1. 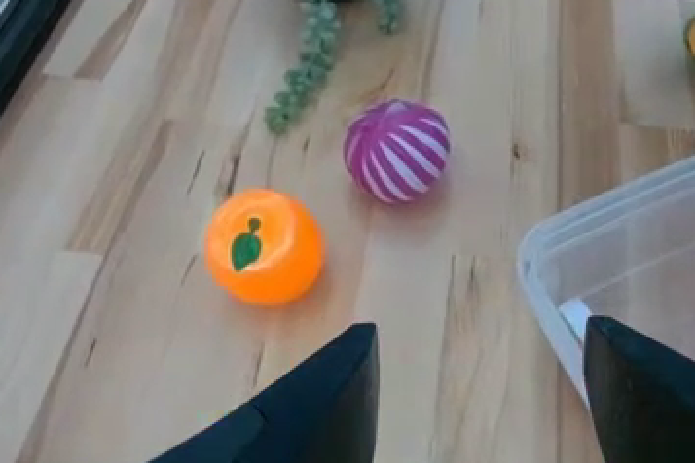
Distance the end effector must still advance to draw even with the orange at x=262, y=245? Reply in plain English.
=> Roughly 15.8 centimeters ahead of the tips.
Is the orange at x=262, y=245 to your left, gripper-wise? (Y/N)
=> Y
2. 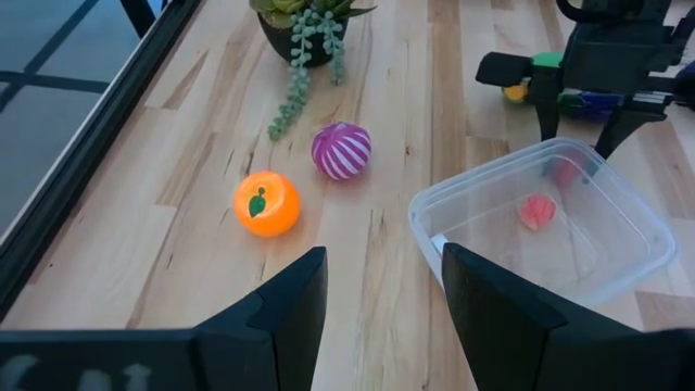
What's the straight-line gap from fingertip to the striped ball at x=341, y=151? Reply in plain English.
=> Close to 20.4 centimeters.
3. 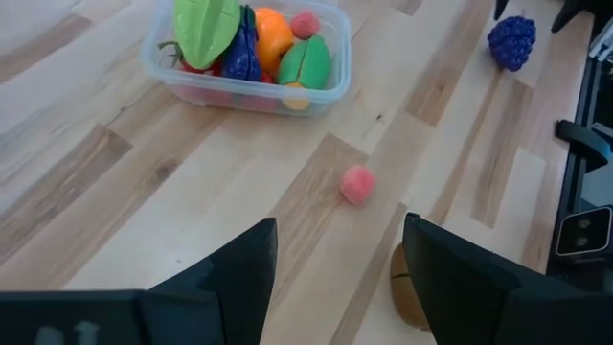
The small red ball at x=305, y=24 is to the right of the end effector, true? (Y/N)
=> N
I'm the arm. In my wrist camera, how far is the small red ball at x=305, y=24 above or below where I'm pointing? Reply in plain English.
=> It's 9.1 centimeters up.
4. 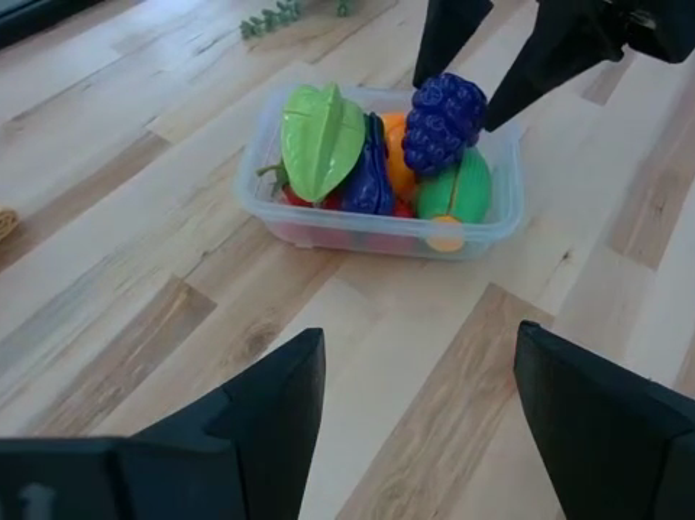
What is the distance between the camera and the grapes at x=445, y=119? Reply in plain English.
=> That's 27.7 centimeters.
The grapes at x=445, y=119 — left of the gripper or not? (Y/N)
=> N
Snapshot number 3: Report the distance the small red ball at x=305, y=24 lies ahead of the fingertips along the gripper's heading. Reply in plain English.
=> Approx. 24.1 centimeters.
